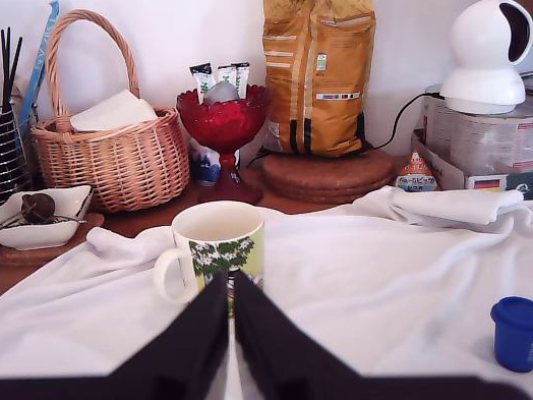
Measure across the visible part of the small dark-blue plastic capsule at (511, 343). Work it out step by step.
Real span ≈ 5.1 cm
Edge pixels: (511, 297), (511, 370)
Span in the image = 370 − 297 = 73 px
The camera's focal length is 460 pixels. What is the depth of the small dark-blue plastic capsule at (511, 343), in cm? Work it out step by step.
Depth = focal length × real span / span in the image = 460 × 5.1 / 73 = 32.1 cm
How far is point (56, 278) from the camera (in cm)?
49.0
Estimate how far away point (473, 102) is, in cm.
54.2
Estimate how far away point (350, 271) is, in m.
0.466
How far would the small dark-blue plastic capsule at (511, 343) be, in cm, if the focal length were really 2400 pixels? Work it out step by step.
Depth = focal length × real span / span in the image = 2400 × 5.1 / 73 = 167.7 cm
